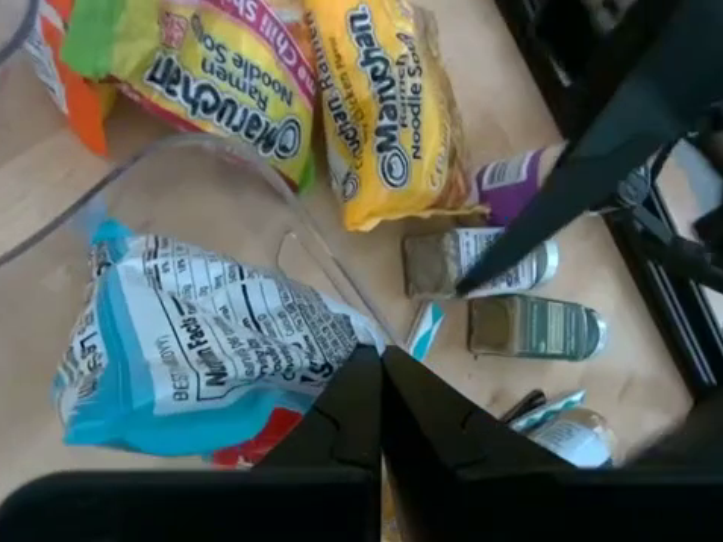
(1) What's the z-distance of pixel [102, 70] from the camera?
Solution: about 6.0 inches
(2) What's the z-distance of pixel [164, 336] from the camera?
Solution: about 4.0 inches
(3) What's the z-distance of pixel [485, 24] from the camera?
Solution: about 15.3 inches
